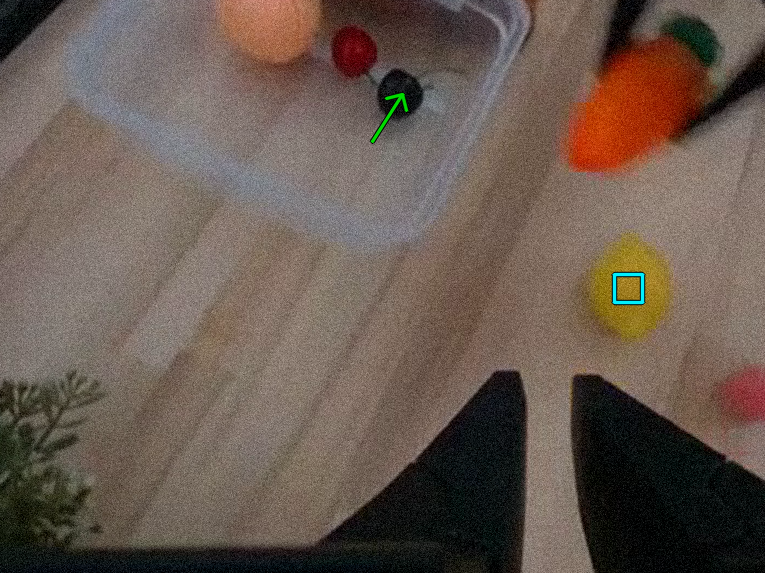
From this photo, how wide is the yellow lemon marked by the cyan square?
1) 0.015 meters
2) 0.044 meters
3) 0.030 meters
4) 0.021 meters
2
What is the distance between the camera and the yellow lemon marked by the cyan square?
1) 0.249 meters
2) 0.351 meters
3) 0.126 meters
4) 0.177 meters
2
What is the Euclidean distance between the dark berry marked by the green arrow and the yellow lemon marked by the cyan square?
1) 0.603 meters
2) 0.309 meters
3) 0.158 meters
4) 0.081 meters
3
